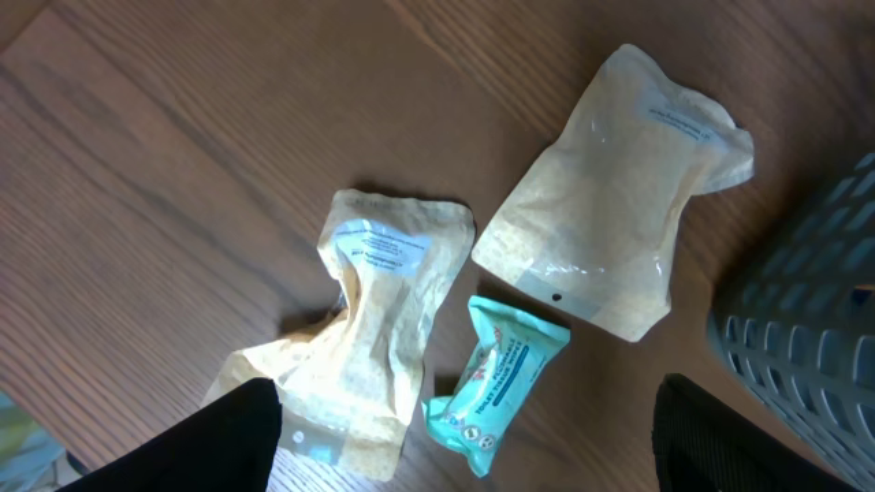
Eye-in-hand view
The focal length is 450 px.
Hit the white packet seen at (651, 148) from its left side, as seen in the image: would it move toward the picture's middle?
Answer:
no
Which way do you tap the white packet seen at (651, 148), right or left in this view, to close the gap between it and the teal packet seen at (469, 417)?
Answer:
left
